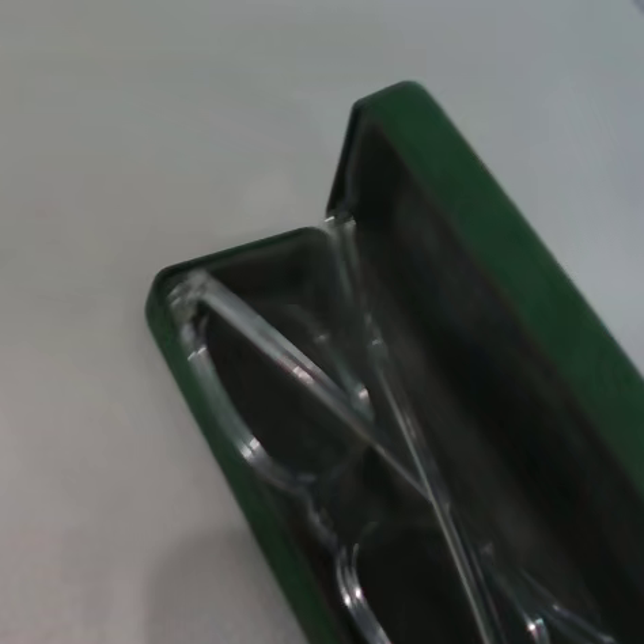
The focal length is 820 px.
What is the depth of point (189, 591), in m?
0.206
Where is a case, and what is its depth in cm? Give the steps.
Position in the image: (481, 178)
Edge pixels: (241, 507), (602, 324)
Apparent span = sqrt((602 - 241)^2 + (507 - 324)^2) = 405 px
Real span: about 9.8 cm
Distance = focal length * real span / apparent span = 820 * 9.8 / 405 = 19.8 cm
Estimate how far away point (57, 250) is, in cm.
24.7
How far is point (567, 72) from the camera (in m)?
0.370
